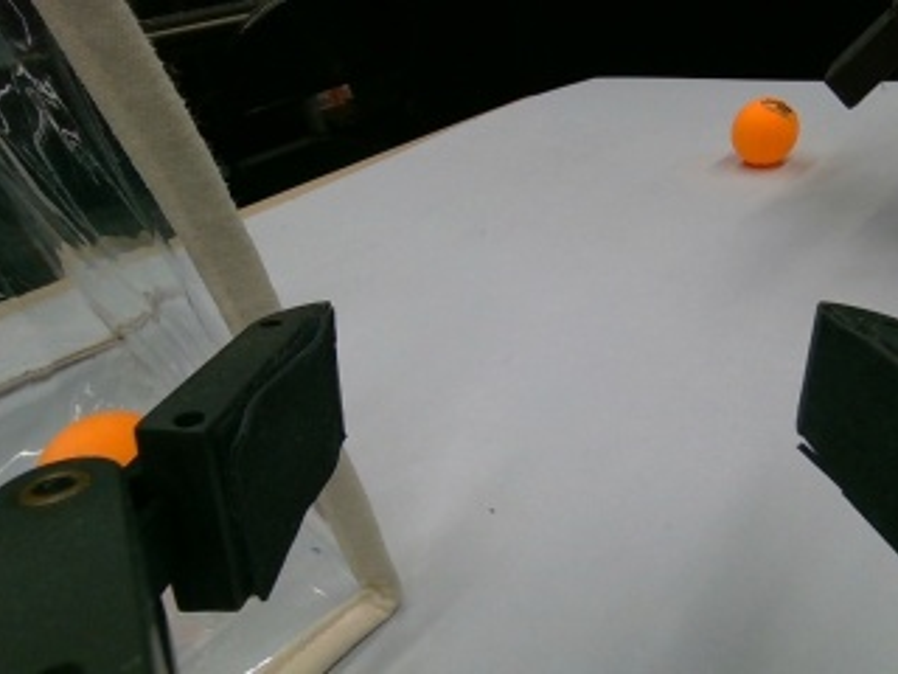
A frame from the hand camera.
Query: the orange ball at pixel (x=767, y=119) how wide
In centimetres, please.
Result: 3.8 centimeters
